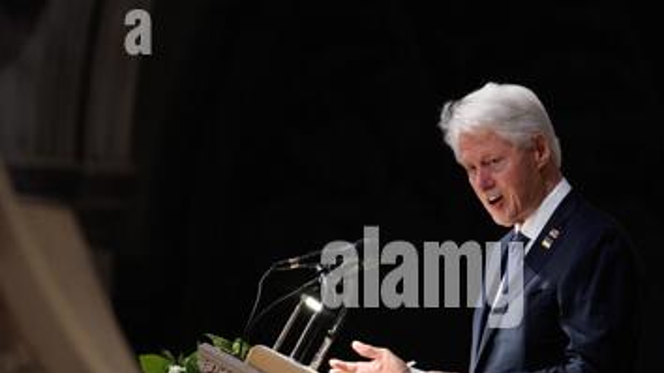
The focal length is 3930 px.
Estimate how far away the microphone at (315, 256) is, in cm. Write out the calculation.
Edge pixels: (271, 265), (363, 243)
Real size across the view: about 36.6 cm
Size in pixels = sqrt((363 - 271)^2 + (265 - 243)^2) = 95 px
Depth = focal length * real size / size in pixels = 3930 * 36.6 / 95 = 1514.1 cm
